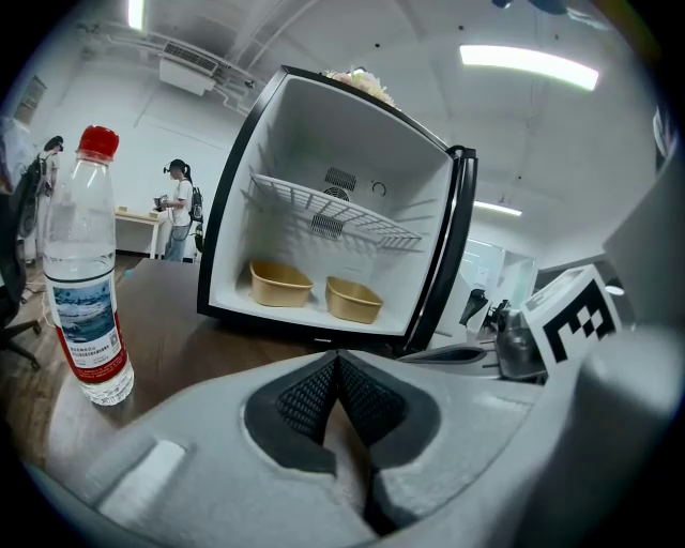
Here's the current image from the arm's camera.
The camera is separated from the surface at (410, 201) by 387 mm.
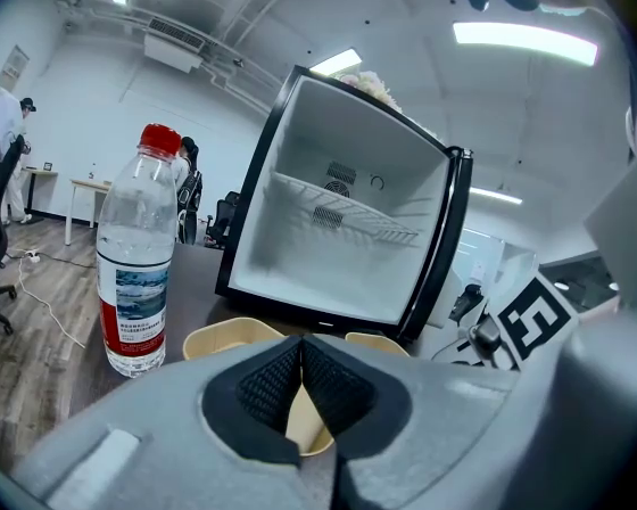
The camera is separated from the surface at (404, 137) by 322 mm.
